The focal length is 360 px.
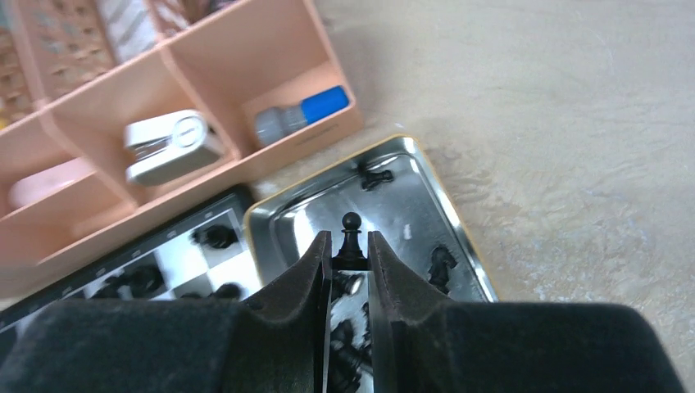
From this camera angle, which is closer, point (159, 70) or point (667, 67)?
point (159, 70)

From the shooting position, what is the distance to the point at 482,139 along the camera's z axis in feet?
0.81

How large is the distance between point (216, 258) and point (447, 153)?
0.18 m

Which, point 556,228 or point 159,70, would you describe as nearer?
point 159,70

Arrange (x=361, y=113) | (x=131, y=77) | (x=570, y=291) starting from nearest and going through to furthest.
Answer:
(x=131, y=77) → (x=570, y=291) → (x=361, y=113)

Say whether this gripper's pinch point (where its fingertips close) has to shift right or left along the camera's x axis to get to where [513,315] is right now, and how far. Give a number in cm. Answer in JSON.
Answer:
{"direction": "right", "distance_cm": 1.6}

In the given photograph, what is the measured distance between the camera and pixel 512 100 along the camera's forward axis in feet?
0.81

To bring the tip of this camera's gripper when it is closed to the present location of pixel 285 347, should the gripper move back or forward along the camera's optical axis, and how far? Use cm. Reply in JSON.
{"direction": "back", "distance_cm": 10.1}

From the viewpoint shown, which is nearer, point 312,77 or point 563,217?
point 563,217

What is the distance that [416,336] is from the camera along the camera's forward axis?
4.4 centimetres

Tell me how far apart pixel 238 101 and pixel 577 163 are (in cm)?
24.2

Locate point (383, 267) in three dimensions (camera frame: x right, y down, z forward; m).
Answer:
(0.008, 0.018, 0.101)

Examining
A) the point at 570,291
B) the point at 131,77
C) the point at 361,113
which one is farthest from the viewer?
the point at 361,113

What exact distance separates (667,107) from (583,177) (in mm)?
70

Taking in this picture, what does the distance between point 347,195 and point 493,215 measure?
0.10 metres

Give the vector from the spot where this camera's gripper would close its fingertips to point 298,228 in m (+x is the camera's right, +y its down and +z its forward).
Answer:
(-0.038, 0.004, 0.105)

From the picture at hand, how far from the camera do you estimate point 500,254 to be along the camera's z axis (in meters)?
0.23

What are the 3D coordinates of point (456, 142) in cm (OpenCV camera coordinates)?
(7.2, -4.2, 24.8)

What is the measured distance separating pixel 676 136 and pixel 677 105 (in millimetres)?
21

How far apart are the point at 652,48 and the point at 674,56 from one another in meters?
0.01

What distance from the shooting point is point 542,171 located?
23.6 centimetres

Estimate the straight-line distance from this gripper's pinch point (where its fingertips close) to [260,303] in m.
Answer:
0.08

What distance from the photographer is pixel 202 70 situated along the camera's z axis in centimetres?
22.0

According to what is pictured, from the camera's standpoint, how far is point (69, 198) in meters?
0.23

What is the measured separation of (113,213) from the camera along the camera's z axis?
0.27 metres

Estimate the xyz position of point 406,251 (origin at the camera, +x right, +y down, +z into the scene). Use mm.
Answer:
(36, 33, 241)

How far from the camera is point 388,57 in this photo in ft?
0.87
